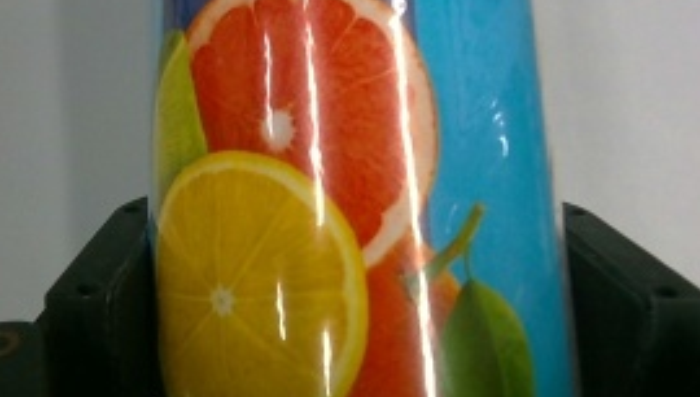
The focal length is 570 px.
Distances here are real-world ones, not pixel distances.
The distance of point (566, 50) from point (429, 382) is about 10.0 in.
The z-distance from the camera to point (374, 201) is 2.7 in.
The real-world distance between point (120, 359) and point (291, 367) is approximately 0.9 in.
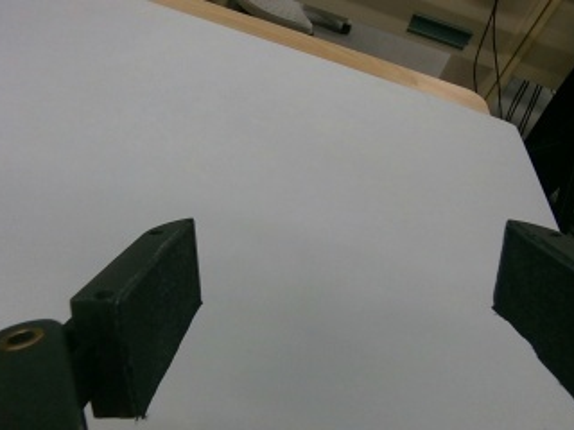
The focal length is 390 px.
The distance of point (269, 282) from point (551, 68) is about 54.2 in.
The z-distance from the camera to point (56, 248) is 7.2 in.
The real-world distance between point (452, 312) and point (508, 341) is approximately 1.3 in.
